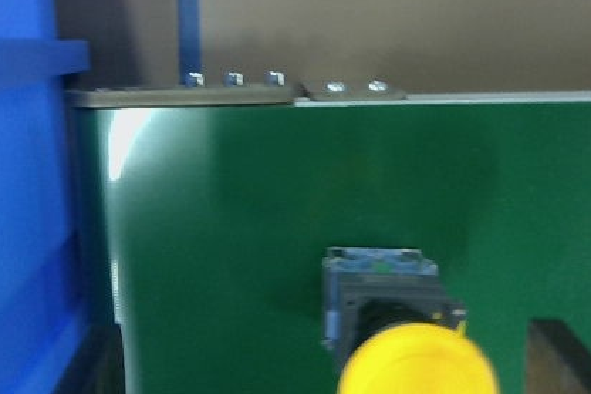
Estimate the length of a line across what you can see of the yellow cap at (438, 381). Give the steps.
Physical size: about 4.0 cm
Opposite edges: (340, 381), (495, 381)
Size in pixels = 495 - 340 = 155 px
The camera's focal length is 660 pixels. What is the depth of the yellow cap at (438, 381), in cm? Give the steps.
Depth = focal length * physical size / size in pixels = 660 * 4.0 / 155 = 17.0 cm
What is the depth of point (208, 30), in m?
0.295
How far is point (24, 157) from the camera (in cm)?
22.2
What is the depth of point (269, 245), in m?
0.232
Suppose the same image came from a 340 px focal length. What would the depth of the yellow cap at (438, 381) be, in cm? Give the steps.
Depth = focal length * physical size / size in pixels = 340 * 4.0 / 155 = 8.8 cm
